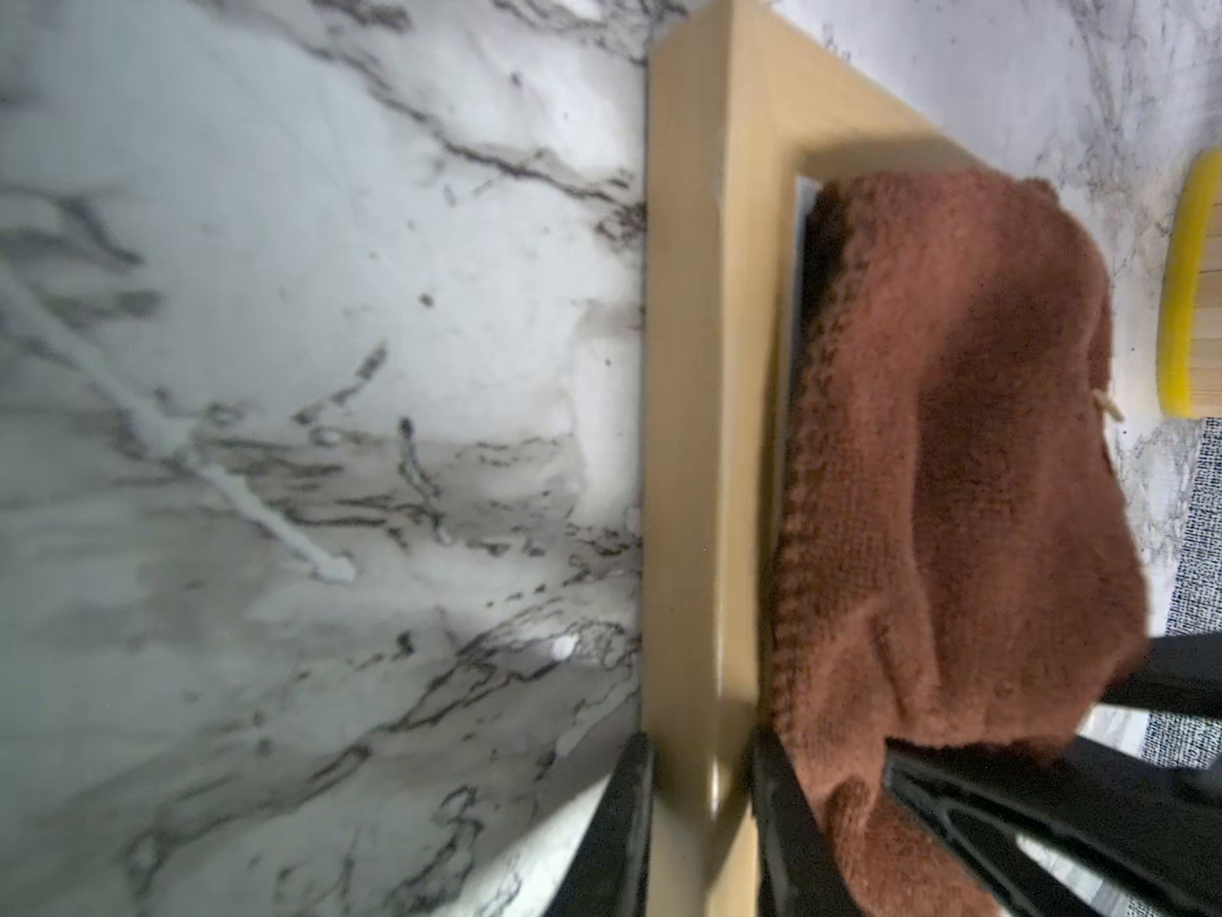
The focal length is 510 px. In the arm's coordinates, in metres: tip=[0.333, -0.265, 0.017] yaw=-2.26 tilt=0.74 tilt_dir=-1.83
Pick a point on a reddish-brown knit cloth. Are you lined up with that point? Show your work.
Reddish-brown knit cloth: pixel (950, 444)
Going straight down, the gripper lands at: (661, 731)
Error right in the image ≈ 0.043 m
Error up in the image ≈ 0.053 m
Image right, in the arm's axes = (cos(yaw), sin(yaw)) = (cos(-2.26), sin(-2.26)) = (-0.636, -0.772)
Image up, in the arm's axes = (-sin(yaw), cos(yaw)) = (0.772, -0.636)
Move = error right * image right + error up * image up = 0.043 * (-0.636, -0.772) + 0.053 * (0.772, -0.636) = (0.014, -0.067) m
Goal = tip + move = (0.333, -0.265) + (0.014, -0.067) = (0.347, -0.332) m
Length of the move = sqrt(0.014^2 + (-0.067)^2) = 0.068 m
Lined up (within 0.02 m)? 0.068 >= 0.02, so no
